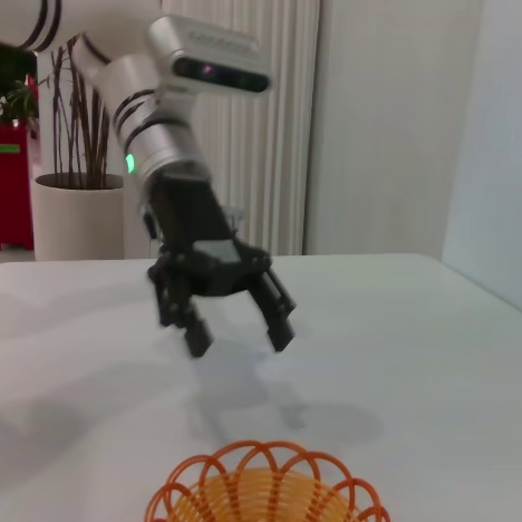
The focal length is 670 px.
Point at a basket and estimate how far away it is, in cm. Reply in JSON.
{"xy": [257, 451], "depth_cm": 41.3}
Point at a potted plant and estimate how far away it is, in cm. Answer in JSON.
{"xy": [74, 190], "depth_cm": 223.5}
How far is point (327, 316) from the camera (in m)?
0.747
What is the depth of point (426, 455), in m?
0.495
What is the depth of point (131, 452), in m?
0.474
